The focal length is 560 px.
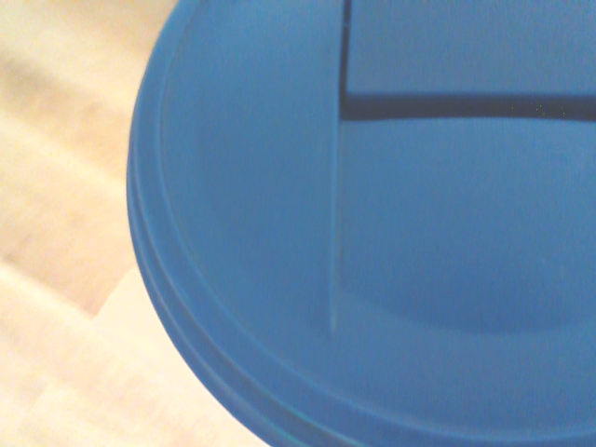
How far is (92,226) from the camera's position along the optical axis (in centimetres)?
41.3

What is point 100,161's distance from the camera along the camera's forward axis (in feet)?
1.40

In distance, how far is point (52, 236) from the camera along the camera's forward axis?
411mm

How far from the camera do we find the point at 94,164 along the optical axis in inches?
16.73

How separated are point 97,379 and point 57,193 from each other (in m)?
0.14

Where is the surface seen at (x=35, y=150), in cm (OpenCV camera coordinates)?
(-19.6, -5.6, 42.7)

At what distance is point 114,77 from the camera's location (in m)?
0.44

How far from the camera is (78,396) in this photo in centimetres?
38.6

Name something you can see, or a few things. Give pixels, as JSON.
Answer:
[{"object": "blue lid", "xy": [392, 232]}]

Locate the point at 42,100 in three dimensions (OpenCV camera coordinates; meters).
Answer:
(-0.196, -0.096, 0.437)

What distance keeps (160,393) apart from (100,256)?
0.11 metres

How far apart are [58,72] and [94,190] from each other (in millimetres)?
103

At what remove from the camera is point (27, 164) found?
0.42 m

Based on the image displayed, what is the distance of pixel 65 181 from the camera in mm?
422

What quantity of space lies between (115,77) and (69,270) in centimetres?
15.3
